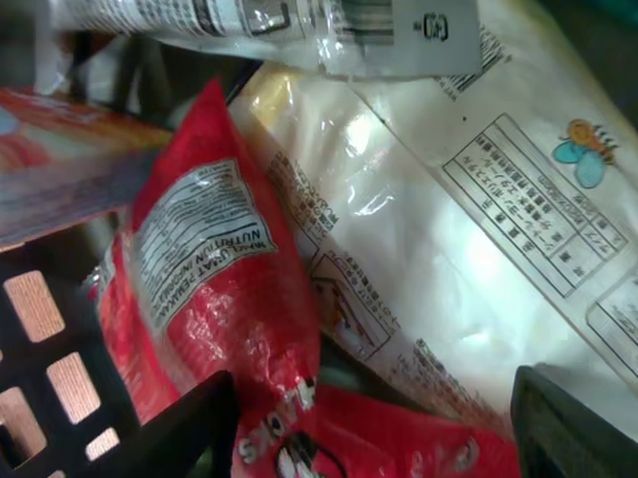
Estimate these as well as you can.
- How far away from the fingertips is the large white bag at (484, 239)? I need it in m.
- 0.043 m
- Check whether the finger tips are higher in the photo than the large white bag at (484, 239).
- no
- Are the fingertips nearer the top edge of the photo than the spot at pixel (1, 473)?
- yes
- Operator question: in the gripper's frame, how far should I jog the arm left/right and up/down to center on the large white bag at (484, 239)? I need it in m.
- right 0.026 m, up 0.027 m
